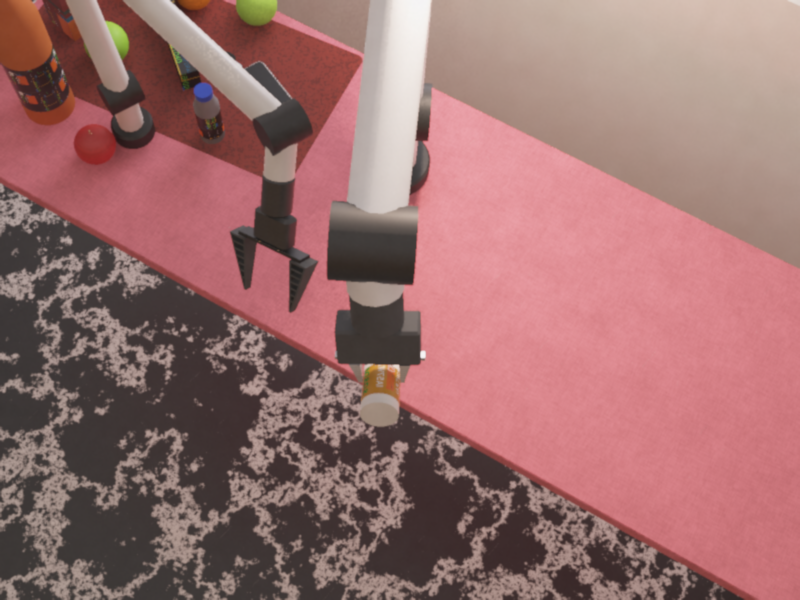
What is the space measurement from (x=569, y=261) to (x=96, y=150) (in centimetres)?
81.9

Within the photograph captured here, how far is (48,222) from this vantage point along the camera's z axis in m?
2.574

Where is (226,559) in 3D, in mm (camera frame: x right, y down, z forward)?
(-382, 571, 2248)

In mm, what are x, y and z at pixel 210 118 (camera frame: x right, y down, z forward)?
(-320, -307, 1726)

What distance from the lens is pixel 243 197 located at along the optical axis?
1754 millimetres

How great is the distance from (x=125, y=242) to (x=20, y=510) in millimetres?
887

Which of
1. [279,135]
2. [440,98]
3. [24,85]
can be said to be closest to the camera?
[279,135]

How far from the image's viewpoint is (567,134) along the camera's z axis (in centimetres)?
228.4

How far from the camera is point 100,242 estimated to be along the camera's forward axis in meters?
2.556

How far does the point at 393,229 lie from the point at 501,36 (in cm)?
110.7

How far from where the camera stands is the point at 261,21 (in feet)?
6.140

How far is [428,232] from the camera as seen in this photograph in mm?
1741

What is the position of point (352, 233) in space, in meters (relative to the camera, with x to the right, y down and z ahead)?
(-0.053, -0.075, 1.146)

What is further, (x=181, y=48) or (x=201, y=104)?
(x=201, y=104)

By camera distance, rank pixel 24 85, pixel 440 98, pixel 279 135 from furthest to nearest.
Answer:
pixel 440 98, pixel 24 85, pixel 279 135

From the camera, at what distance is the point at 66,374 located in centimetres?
240.9

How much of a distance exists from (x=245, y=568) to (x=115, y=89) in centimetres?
110.5

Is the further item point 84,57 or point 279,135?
point 84,57

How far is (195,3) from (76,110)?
0.294 meters

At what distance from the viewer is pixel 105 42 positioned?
1.593 m

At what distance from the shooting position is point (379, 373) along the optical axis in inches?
53.05

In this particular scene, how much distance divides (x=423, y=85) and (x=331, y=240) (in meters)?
0.509

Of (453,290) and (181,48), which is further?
(453,290)
